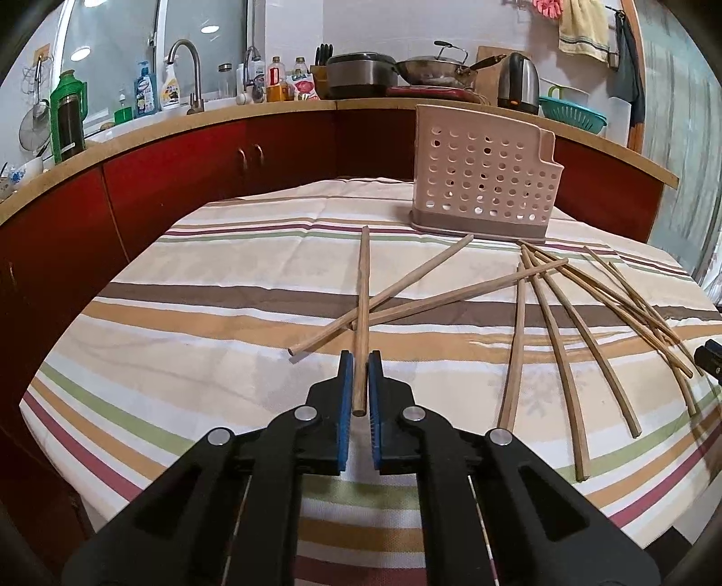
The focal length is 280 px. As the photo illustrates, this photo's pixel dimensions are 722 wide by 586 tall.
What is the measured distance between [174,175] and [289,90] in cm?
77.2

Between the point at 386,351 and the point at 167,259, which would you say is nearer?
the point at 386,351

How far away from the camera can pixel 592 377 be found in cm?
14.0

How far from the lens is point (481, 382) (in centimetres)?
15.0

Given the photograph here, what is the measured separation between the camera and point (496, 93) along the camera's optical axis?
867 millimetres

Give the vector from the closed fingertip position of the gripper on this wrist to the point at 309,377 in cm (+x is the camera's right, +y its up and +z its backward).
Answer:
(-3.0, -1.6, -2.6)

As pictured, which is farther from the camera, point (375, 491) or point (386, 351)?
point (386, 351)

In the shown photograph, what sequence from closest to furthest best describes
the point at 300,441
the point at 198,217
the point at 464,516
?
the point at 464,516, the point at 300,441, the point at 198,217

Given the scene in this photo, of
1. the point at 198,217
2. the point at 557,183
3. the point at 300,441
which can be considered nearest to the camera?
the point at 300,441

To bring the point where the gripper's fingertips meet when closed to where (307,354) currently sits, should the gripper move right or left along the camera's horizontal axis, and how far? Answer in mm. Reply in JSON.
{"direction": "left", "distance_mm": 34}

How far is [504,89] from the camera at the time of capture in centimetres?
62.1

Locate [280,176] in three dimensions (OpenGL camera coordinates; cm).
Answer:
(-24.6, 35.2, -77.7)

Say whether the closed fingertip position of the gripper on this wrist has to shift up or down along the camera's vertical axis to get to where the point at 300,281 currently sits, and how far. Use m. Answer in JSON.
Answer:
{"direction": "up", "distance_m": 0.044}

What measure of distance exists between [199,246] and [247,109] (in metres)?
0.52

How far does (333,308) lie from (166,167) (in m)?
0.58

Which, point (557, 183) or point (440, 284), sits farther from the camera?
point (557, 183)

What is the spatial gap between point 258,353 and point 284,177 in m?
0.76

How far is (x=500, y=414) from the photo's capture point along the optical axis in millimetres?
131

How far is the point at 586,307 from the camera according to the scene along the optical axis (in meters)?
0.20

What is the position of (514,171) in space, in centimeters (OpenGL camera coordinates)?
(16.9, 13.2, -25.2)

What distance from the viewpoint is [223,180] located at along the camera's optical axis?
62.0cm

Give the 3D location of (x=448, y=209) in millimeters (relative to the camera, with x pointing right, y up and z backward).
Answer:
(99, 93, -295)

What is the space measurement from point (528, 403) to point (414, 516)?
0.09 m

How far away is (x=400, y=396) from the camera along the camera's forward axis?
3.32 inches

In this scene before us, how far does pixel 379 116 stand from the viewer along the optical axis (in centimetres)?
77.4

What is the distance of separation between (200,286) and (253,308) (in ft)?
0.24

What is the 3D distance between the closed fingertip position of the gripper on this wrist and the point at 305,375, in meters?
0.04
